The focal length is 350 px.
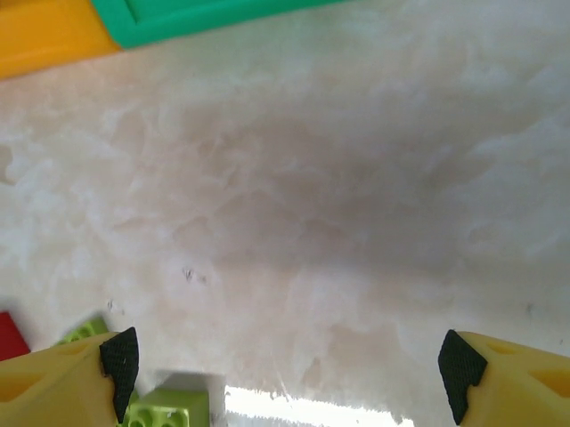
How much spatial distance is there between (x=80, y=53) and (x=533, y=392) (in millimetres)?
219

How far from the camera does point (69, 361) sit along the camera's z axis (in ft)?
0.238

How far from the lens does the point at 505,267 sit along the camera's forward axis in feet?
0.476

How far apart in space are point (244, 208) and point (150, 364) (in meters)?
0.097

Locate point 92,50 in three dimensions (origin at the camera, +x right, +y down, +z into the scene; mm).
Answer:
(-96, -83, 173)

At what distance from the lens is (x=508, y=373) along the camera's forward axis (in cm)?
6.7

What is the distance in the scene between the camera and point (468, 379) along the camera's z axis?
0.080m

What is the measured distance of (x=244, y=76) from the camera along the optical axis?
7.13 inches

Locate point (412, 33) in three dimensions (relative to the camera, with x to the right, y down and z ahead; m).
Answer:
(0.059, -0.085, 0.161)

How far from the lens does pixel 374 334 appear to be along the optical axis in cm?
15.7

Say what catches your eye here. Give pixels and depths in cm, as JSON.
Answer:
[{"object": "pale desk", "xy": [312, 196], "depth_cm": 16.8}]

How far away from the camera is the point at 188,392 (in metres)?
0.175

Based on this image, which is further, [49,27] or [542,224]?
[49,27]

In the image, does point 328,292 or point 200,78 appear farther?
point 200,78

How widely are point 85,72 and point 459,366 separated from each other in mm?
238

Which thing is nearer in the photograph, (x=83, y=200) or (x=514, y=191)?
(x=514, y=191)

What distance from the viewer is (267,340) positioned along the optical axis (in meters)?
0.169

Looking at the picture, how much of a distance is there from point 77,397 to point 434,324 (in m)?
0.134
